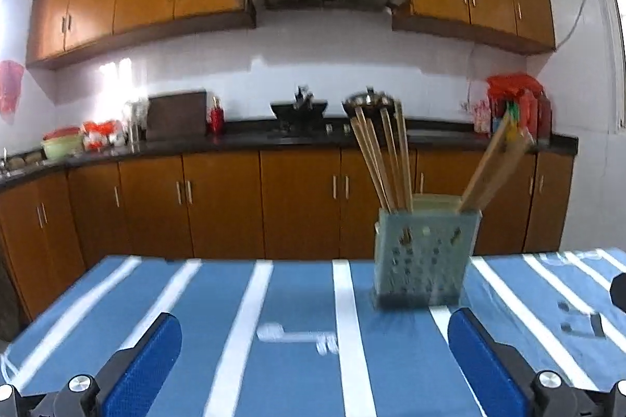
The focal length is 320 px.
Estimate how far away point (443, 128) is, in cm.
201.7
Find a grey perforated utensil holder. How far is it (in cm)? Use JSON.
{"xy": [421, 250], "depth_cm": 39.4}
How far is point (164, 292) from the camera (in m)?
0.46
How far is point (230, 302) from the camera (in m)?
0.44
